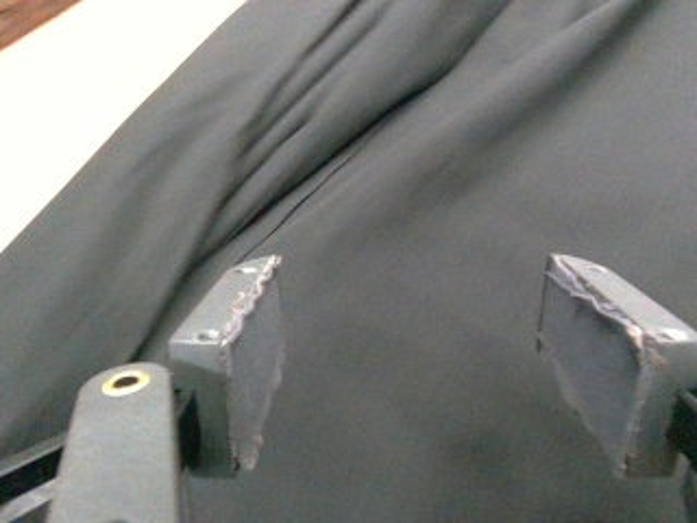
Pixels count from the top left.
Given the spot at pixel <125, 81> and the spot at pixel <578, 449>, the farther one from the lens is the spot at pixel <125, 81>.
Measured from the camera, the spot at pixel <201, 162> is 19.2cm away.
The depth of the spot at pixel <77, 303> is 17.0cm.
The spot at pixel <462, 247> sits 16.0cm from the camera.
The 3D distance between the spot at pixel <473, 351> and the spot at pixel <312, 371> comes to 5.1cm.
